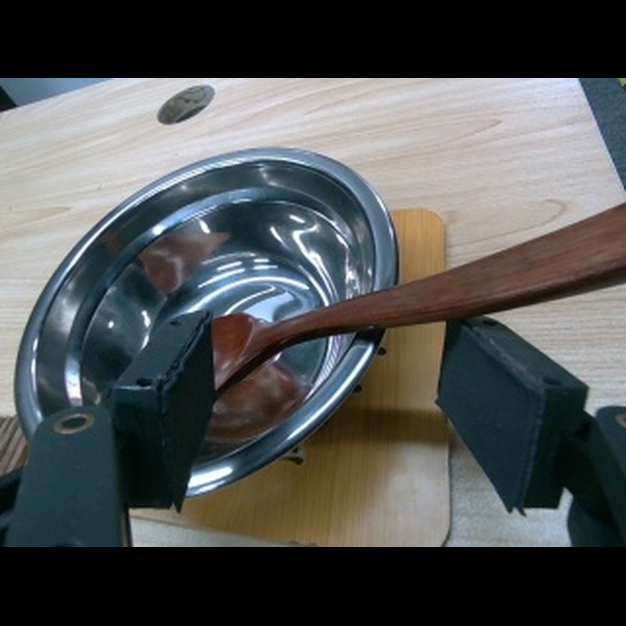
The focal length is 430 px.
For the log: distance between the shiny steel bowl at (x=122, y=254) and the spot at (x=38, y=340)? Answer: 5.0 centimetres.
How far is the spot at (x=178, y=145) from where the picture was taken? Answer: 29.3 centimetres.
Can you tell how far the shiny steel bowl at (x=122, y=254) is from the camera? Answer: 17.8 centimetres.
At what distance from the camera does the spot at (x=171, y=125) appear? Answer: 31.4 centimetres.
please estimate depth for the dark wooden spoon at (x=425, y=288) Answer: 8.1 centimetres.
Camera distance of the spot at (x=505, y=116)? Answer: 21.7 centimetres.
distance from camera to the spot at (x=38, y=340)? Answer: 14.6 centimetres.
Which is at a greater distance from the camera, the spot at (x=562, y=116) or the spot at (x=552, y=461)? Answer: The spot at (x=562, y=116).
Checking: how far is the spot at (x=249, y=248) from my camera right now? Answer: 18.5 centimetres.
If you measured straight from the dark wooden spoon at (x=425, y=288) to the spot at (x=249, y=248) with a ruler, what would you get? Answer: 11.7 centimetres.
